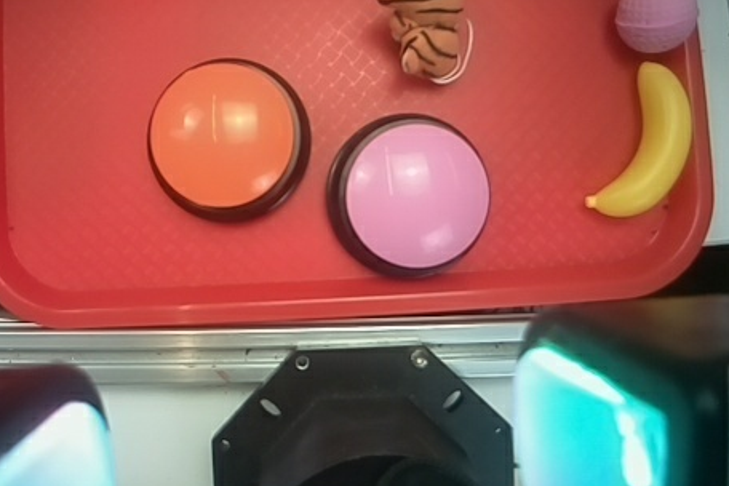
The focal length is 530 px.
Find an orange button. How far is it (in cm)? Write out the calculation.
Location: (227, 135)
Edges: (228, 59), (228, 221)
Apparent span = 221 − 59 = 162 px
Actual span ≈ 8.2 cm
Depth = focal length × actual span ÷ apparent span = 530 × 8.2 ÷ 162 = 26.8 cm
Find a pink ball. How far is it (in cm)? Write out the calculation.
Location: (657, 11)
Edges: (616, 14), (697, 14)
Apparent span = 697 − 616 = 81 px
Actual span ≈ 4.0 cm
Depth = focal length × actual span ÷ apparent span = 530 × 4.0 ÷ 81 = 26.2 cm
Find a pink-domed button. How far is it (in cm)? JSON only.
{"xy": [411, 192], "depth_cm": 25.8}
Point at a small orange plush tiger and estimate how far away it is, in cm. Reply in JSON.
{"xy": [424, 18], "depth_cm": 25.6}
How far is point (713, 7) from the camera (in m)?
0.30
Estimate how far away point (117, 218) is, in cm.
28.9
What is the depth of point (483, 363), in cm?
27.7
